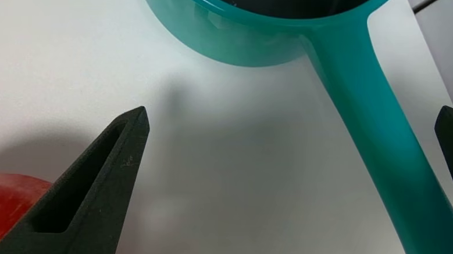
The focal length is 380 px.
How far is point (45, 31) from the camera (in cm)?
16.7
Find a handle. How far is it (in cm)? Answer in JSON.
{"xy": [437, 244], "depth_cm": 10.8}
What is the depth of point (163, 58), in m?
0.179
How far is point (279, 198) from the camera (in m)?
0.187
